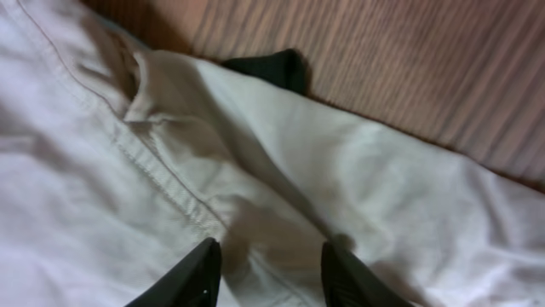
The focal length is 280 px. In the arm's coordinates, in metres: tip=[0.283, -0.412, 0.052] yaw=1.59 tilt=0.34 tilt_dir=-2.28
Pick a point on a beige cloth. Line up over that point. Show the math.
Beige cloth: pixel (165, 153)
Where the gripper would land: (272, 248)
Error right in the picture ≈ -0.040 m
Error up in the picture ≈ 0.032 m
Picture right, in the arm's axes = (cos(yaw), sin(yaw)) = (cos(1.59), sin(1.59)) = (-0.019, 1.000)
Picture up, in the arm's axes = (-sin(yaw), cos(yaw)) = (-1.000, -0.019)
Move = error right × picture right + error up × picture up = -0.040 × (-0.019, 1.000) + 0.032 × (-1.000, -0.019) = (-0.031, -0.041) m
Target = tip + move = (0.283, -0.412) + (-0.031, -0.041) = (0.252, -0.453) m
Length of the move = √((-0.031)² + (-0.041)²) = 0.051 m
Lined up already (within 0.02 m)? 0.051 ≥ 0.02, so no
